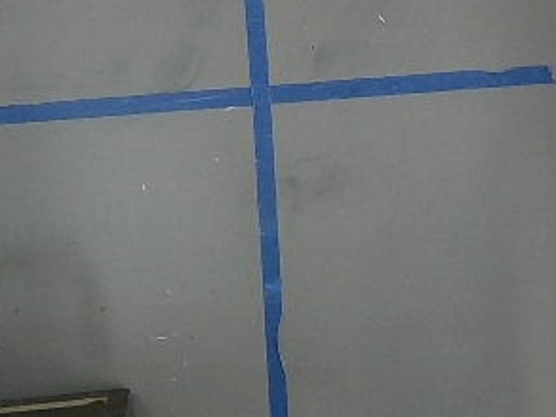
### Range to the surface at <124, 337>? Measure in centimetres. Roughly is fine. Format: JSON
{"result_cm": 48}

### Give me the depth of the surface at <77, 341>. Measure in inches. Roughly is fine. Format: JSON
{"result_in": 19}

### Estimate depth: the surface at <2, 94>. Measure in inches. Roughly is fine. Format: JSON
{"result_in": 18}

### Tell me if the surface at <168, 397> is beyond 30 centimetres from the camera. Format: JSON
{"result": true}

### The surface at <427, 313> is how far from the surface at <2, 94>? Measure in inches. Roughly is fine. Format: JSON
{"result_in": 10}

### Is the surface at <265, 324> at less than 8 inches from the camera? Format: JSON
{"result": false}

